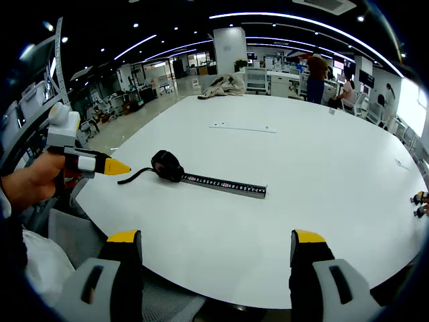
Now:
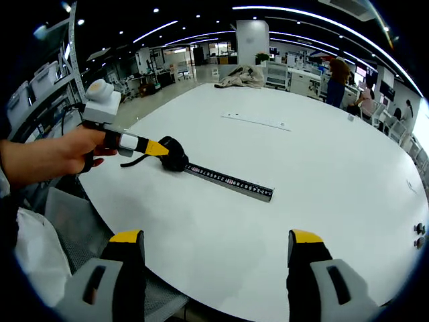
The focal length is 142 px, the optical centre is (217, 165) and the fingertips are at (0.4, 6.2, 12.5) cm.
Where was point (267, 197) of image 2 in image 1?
[262, 195]
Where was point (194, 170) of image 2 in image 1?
[190, 179]
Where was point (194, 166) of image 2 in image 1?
[190, 175]
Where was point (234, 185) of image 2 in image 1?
[230, 188]
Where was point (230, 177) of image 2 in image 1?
[225, 181]
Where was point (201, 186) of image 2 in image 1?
[198, 193]
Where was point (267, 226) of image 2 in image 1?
[265, 221]
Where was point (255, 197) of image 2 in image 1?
[250, 196]
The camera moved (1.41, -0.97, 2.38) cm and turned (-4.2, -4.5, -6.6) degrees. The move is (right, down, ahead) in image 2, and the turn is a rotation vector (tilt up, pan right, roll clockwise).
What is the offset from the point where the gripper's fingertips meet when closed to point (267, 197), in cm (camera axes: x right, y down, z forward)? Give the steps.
In image 1: (262, 195)
Lens distortion: small
Without the rotation = (262, 195) rotated by (4.2, 4.5, 6.6) degrees = (271, 191)
Shift in y = 191 - 197 = -6 px, too small to triangulate
Depth: about 29.1 cm
Right of the camera: about 11.0 cm
Down from the camera: about 7.0 cm
Offset = (right, down, depth) - fingertips = (11.0, 7.0, 29.1) - (0.4, 6.2, 12.5) = (10.6, 0.8, 16.6) cm
Is that point where the fingertips would close? no
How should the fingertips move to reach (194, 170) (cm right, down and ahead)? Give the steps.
In image 1: (190, 179)
Lens distortion: small
Without the rotation = (190, 179) rotated by (4.2, 4.5, 6.6) degrees = (201, 166)
Shift in x = 201 - 194 = 7 px, too small to triangulate
Depth: about 37.1 cm
Right of the camera: about -6.1 cm
Down from the camera: about 1.1 cm
Offset = (right, down, depth) - fingertips = (-6.1, 1.1, 37.1) - (0.4, 6.2, 12.5) = (-6.5, -5.1, 24.6) cm
Is that point where the fingertips would close? no
